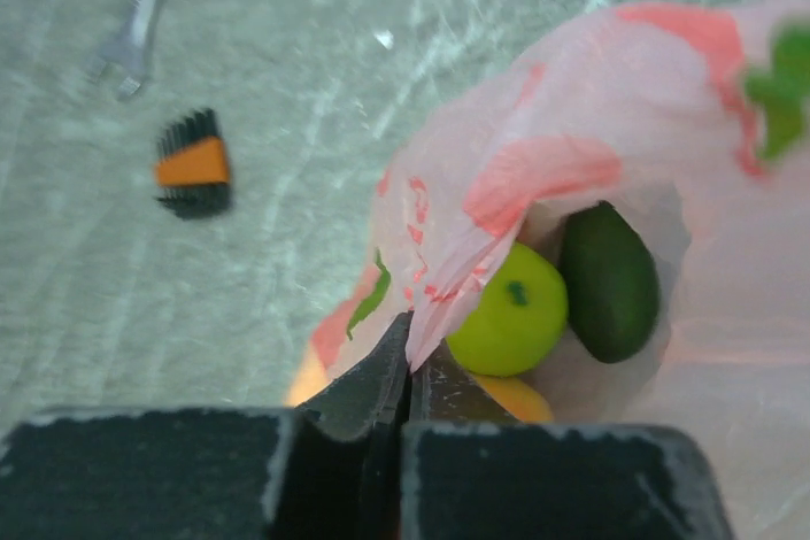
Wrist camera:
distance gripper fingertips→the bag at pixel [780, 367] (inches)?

~9.1 inches

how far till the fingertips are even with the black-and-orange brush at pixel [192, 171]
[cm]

~18.6 centimetres

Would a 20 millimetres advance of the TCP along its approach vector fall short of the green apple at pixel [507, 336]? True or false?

True

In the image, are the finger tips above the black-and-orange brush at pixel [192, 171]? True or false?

False

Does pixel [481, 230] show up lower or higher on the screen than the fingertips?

Higher

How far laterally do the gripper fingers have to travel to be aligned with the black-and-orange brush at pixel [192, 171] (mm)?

168 millimetres left

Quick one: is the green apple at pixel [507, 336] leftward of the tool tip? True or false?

False

